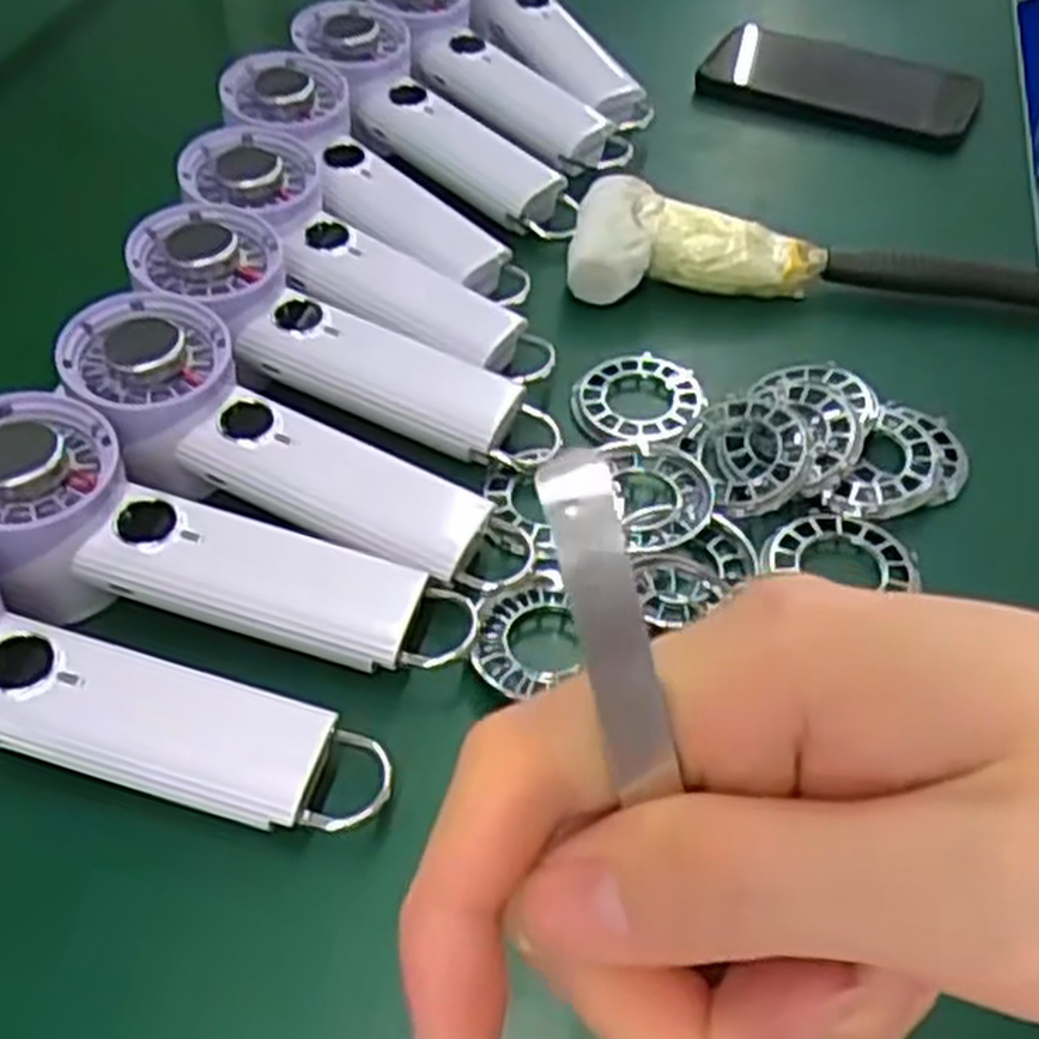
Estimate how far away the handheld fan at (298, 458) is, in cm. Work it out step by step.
Opposite edges: (71, 318), (451, 578)
Actual size: about 17.7 cm
Size in pixels = sqrt((451 - 71)^2 + (578 - 318)^2) = 460 px
Focal length: about 1090 px
Distance from the camera = focal length * actual size / size in pixels = 1090 * 17.7 / 460 = 41.9 cm
